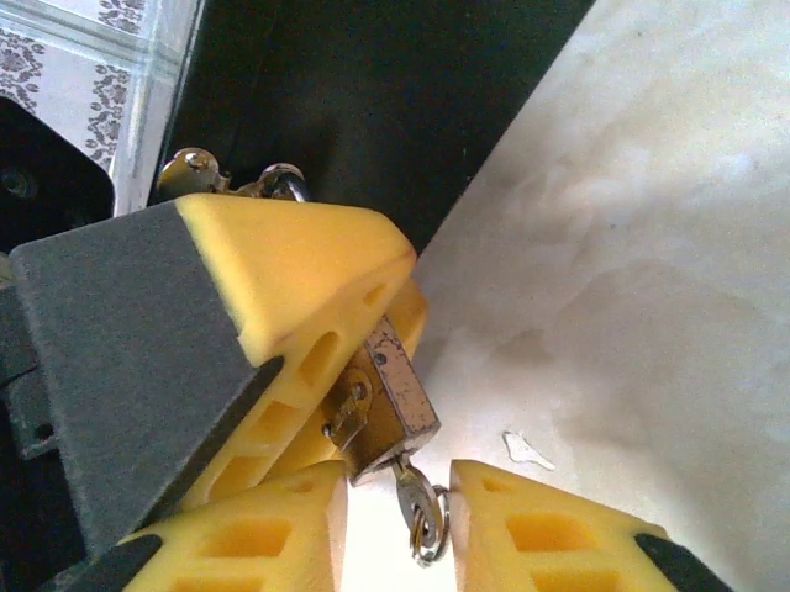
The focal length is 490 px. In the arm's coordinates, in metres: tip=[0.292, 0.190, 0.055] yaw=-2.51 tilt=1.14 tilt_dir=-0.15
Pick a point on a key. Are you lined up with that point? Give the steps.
Key: pixel (414, 493)
Where the gripper would land, going straight down: (398, 484)
Error right in the image ≈ -0.006 m, ignoring height (the point only appears right of the landing spot because of the viewpoint)
Error up in the image ≈ -0.003 m
Image right, in the arm's axes = (cos(yaw), sin(yaw)) = (cos(-2.51), sin(-2.51)) = (-0.807, -0.590)
Image up, in the arm's axes = (-sin(yaw), cos(yaw)) = (0.590, -0.807)
Move = error right × image right + error up × image up = -0.006 × (-0.807, -0.590) + (-0.003) × (0.590, -0.807) = (0.003, 0.006) m
Goal = tip + move = (0.292, 0.190) + (0.003, 0.006) = (0.295, 0.196) m
Distance to move = √(0.003² + 0.006²) = 0.007 m
Lined up (within 0.02 m)? 0.007 < 0.02, so yes
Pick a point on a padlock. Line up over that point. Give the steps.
Padlock: pixel (393, 401)
Where the gripper would land, going straight down: (398, 484)
Error right in the image ≈ 0.002 m
Error up in the image ≈ 0.016 m
Image right, in the arm's axes = (cos(yaw), sin(yaw)) = (cos(-2.51), sin(-2.51)) = (-0.807, -0.590)
Image up, in the arm's axes = (-sin(yaw), cos(yaw)) = (0.590, -0.807)
Move = error right × image right + error up × image up = 0.002 × (-0.807, -0.590) + 0.016 × (0.590, -0.807) = (0.008, -0.014) m
Goal = tip + move = (0.292, 0.190) + (0.008, -0.014) = (0.300, 0.176) m
Distance to move = √(0.008² + (-0.014)²) = 0.016 m
Lined up already (within 0.02 m)? 0.016 < 0.02, so yes
